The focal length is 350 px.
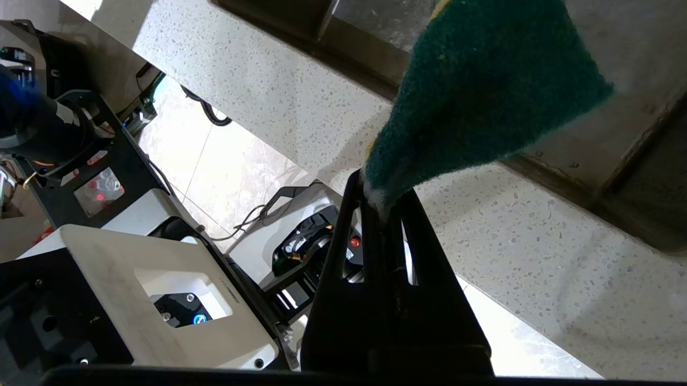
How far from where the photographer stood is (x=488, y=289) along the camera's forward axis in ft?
0.963

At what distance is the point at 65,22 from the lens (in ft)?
6.126

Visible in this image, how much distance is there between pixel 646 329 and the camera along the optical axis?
0.251 metres

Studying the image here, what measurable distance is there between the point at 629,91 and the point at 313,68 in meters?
0.370

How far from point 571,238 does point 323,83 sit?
25.2 centimetres

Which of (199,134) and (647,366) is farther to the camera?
(199,134)

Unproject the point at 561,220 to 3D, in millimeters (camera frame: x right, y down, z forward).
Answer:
(169, 20, 266)

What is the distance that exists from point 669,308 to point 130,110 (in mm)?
2009

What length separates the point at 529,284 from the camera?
0.280 m

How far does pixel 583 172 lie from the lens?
1.419 feet

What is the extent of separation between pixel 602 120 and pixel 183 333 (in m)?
0.507

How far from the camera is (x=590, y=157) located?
0.427 meters

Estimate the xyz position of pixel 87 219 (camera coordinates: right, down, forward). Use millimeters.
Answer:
(-357, 34, 481)

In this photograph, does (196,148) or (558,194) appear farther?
(196,148)

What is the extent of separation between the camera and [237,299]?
0.435 meters

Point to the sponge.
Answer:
[482, 96]

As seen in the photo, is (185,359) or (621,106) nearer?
(185,359)

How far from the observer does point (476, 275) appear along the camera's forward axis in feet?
0.973
